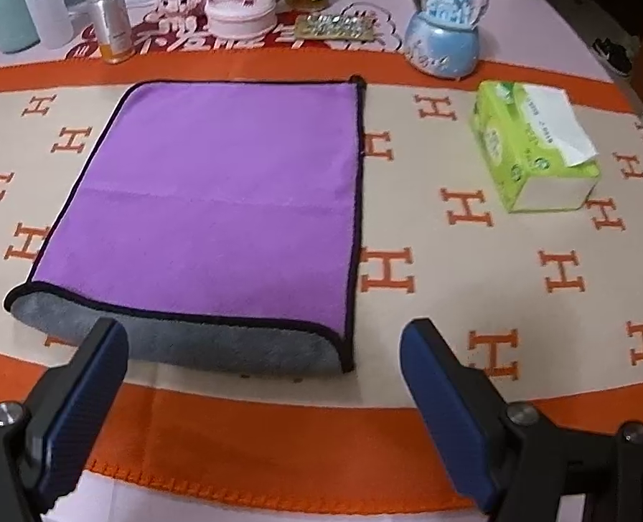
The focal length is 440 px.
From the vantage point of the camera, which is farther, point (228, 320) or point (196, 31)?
point (196, 31)

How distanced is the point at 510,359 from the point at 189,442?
0.844 feet

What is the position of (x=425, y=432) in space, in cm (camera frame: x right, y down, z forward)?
(8.0, 12.8, 30.4)

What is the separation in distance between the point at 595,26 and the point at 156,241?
124.29 inches

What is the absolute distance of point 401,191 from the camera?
0.421 m

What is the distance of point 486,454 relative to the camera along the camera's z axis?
0.080m

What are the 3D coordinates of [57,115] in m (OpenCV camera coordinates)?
(-0.339, -0.183, 0.470)

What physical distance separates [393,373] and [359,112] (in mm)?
285

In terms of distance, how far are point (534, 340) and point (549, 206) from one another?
14.4 cm

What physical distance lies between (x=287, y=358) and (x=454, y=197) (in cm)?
23.1

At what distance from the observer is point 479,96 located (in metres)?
0.435

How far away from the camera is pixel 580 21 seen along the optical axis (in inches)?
88.96

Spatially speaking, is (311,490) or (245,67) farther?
(245,67)

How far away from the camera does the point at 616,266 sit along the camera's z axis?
1.250 feet

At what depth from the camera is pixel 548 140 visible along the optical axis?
376mm

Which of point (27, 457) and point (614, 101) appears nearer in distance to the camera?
point (27, 457)

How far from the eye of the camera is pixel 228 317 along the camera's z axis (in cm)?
33.2

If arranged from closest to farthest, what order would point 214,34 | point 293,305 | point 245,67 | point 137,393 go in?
point 137,393 < point 293,305 < point 245,67 < point 214,34

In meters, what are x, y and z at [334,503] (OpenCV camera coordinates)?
(0.014, 0.171, 0.275)

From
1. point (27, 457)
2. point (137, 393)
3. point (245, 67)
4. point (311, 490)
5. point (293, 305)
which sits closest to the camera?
point (27, 457)

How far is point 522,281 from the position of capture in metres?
0.372

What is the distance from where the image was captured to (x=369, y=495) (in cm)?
27.9

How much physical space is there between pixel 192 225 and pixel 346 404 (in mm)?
207
